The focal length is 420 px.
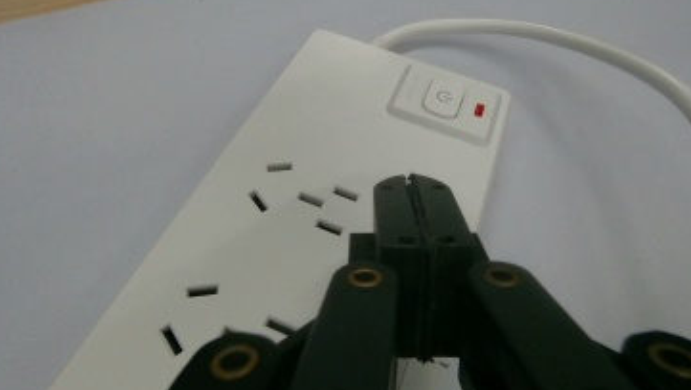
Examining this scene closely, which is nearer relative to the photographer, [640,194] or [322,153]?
[322,153]

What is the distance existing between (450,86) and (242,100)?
0.088m

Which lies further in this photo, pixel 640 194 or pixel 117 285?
pixel 640 194

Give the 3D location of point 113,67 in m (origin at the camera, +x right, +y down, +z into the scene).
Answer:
(-0.102, -0.056, 0.187)

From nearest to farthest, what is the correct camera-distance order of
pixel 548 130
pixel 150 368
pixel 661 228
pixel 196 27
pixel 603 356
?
1. pixel 603 356
2. pixel 150 368
3. pixel 661 228
4. pixel 548 130
5. pixel 196 27

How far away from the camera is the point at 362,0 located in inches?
8.68

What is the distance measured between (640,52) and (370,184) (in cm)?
18.5

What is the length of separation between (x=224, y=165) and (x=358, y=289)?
8.0cm

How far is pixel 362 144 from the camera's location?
140mm

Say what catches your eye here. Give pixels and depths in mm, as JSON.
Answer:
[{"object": "power strip", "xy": [276, 207], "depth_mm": 127}, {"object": "switch", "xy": [446, 104], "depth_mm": 148}]

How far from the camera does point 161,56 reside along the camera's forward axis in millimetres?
192

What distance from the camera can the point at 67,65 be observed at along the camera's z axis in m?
0.186

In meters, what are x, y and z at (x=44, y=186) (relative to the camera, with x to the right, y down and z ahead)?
(-0.109, -0.003, 0.155)

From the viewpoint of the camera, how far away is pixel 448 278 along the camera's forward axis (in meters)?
0.078

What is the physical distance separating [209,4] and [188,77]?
52mm

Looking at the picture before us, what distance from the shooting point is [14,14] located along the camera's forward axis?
9.09 inches

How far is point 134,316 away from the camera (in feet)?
0.356

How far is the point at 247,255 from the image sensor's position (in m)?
0.118
